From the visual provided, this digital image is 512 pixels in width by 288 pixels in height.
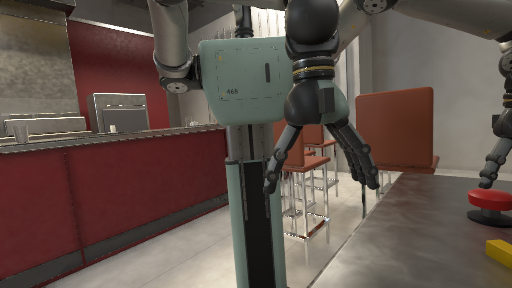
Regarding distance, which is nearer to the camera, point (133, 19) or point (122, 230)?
point (122, 230)

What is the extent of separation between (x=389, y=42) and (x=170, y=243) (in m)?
4.699

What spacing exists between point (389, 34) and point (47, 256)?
5.425 metres

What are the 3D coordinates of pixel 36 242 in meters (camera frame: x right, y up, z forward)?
(-1.563, -0.701, 1.661)

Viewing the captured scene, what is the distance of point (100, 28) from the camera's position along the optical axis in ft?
15.388

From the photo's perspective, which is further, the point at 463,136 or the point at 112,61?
the point at 112,61

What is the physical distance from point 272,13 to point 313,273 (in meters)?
4.732

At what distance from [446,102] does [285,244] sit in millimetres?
3711

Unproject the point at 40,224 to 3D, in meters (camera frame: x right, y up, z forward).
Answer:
(-1.548, -0.578, 1.675)

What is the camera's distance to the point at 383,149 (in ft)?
4.604

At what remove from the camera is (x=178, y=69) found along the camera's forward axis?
2.264 feet

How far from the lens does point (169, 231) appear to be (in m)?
2.428

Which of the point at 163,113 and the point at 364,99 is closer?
the point at 364,99

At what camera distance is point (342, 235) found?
208.9 centimetres

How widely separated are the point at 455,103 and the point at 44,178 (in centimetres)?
523.1

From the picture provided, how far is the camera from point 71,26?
4.342 m

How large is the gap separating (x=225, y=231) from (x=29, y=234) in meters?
1.480

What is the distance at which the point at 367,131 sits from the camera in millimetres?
1449

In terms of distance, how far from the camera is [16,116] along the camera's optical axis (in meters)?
3.355

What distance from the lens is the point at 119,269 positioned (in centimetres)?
184.2

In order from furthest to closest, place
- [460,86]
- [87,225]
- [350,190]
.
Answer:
1. [460,86]
2. [350,190]
3. [87,225]

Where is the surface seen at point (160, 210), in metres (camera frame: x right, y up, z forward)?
(-0.962, -0.670, 2.348)

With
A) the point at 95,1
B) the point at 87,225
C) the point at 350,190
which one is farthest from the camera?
the point at 95,1
